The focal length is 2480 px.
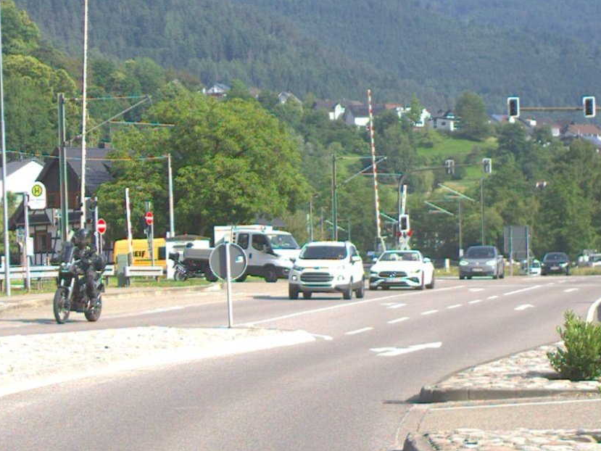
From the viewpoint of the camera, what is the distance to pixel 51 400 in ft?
84.9

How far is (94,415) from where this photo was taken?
84.1 feet

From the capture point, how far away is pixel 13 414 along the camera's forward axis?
78.7 ft

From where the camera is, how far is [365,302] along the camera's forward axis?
69.9 m

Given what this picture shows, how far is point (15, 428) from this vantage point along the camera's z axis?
2297 cm

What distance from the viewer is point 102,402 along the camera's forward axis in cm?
2753
